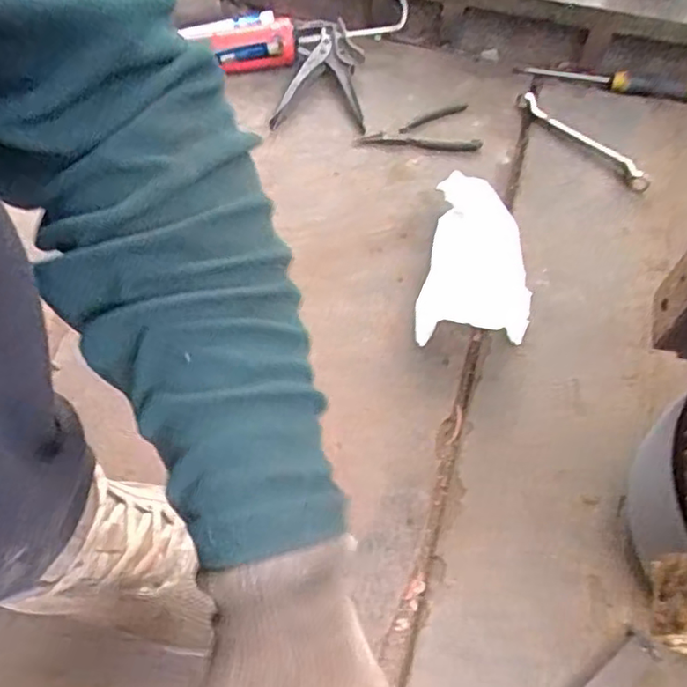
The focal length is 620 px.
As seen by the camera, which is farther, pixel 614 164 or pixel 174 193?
pixel 614 164

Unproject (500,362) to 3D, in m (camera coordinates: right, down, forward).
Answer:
(0.153, 0.019, 0.605)

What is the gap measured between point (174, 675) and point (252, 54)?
70.9cm

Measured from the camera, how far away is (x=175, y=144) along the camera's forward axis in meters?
0.249

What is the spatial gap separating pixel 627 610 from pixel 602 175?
1.589 feet

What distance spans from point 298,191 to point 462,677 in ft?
1.692

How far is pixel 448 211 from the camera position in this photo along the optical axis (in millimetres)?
686

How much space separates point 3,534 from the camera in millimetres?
231

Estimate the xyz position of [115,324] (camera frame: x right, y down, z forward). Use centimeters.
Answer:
(-9.7, -0.8, 26.3)

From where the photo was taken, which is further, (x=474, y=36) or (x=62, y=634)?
(x=474, y=36)

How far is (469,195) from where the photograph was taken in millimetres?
666

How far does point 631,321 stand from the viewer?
2.102ft

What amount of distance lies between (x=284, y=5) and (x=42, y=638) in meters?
0.808

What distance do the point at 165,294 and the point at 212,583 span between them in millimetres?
113

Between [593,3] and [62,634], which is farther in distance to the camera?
[593,3]

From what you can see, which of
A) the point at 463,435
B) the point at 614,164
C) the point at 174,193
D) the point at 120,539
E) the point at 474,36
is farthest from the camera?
the point at 474,36

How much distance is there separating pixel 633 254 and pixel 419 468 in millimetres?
347

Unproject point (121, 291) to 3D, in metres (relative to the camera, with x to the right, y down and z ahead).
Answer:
(-0.092, -0.021, 0.254)

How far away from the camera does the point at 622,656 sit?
47.9 cm

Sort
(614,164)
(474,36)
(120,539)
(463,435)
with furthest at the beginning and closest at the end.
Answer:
1. (474,36)
2. (614,164)
3. (463,435)
4. (120,539)

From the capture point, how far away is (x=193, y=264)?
0.246m

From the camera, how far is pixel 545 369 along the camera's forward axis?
0.608 m

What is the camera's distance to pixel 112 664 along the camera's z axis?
481 millimetres
